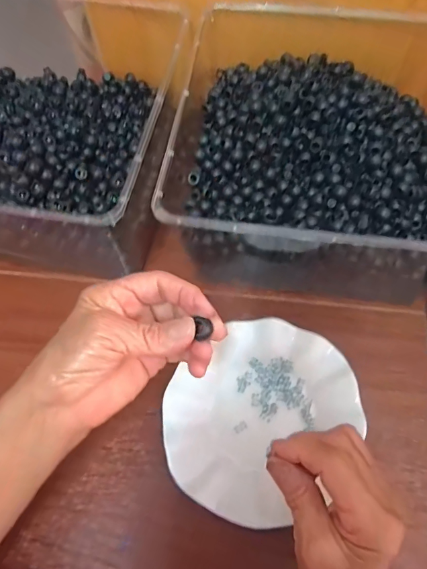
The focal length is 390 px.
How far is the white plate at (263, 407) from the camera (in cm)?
37.0
